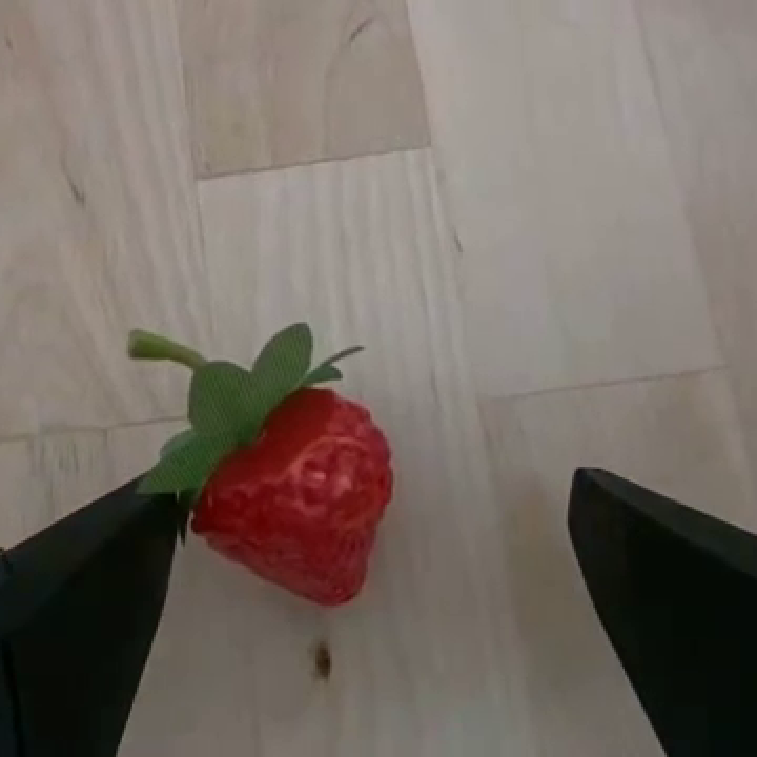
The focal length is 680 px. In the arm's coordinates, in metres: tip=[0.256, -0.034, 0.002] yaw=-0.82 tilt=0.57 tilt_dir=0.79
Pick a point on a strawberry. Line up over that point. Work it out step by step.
Strawberry: pixel (293, 488)
Spot straight below the gripper: (371, 497)
Error right in the image ≈ -0.011 m
Error up in the image ≈ 0.001 m
Image right, in the arm's axes = (cos(yaw), sin(yaw)) = (cos(-0.82), sin(-0.82)) = (0.682, -0.731)
Image up, in the arm's axes = (-sin(yaw), cos(yaw)) = (0.731, 0.682)
Move = error right * image right + error up * image up = -0.011 * (0.682, -0.731) + 0.001 * (0.731, 0.682) = (-0.007, 0.009) m
Target = tip + move = (0.256, -0.034) + (-0.007, 0.009) = (0.249, -0.025) m
Distance to move = sqrt((-0.007)^2 + 0.009^2) = 0.011 m
Lined up already (within 0.02 m)? 0.011 < 0.02, so yes
